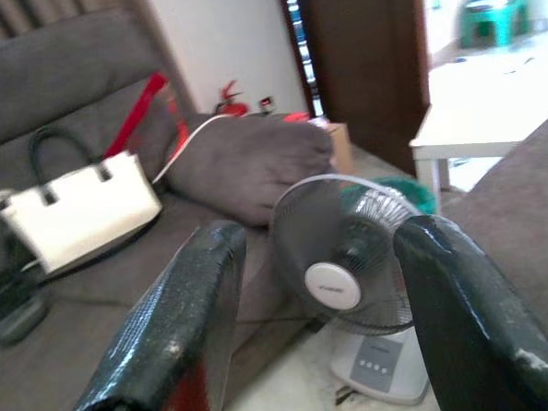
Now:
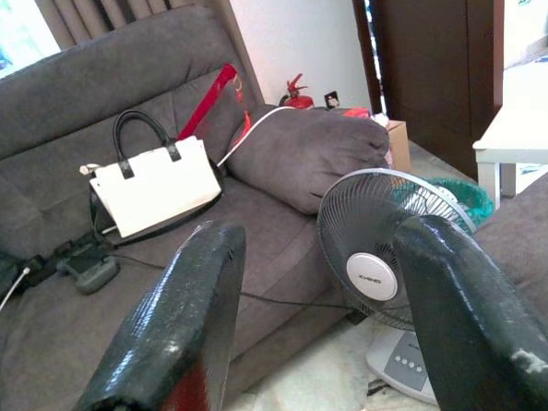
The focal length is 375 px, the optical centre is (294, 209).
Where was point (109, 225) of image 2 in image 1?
[29, 261]
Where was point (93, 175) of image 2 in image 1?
[5, 204]
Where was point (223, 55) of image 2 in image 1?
[150, 63]
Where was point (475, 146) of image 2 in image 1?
[412, 144]
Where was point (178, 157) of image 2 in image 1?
[109, 176]
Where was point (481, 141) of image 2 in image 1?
[416, 139]
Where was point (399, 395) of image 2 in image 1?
[366, 400]
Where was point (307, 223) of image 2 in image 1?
[258, 235]
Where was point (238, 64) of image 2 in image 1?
[166, 72]
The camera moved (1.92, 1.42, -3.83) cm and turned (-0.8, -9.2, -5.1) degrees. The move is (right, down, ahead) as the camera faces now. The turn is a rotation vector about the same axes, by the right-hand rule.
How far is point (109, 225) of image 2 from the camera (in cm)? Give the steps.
In image 1: (29, 261)
Lens distortion: small
Corrected for the turn = (29, 261) rotated by (0.8, 9.2, 5.1) degrees = (108, 232)
Shift in y = 232 − 225 = 7 px, too small to triangulate
Depth by eye ≈ 101.6 cm
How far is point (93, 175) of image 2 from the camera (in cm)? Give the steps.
In image 1: (5, 204)
Lens distortion: small
Corrected for the turn = (5, 204) rotated by (0.8, 9.2, 5.1) degrees = (92, 179)
Shift in y = 179 − 175 = 4 px, too small to triangulate
Depth by eye ≈ 97.6 cm
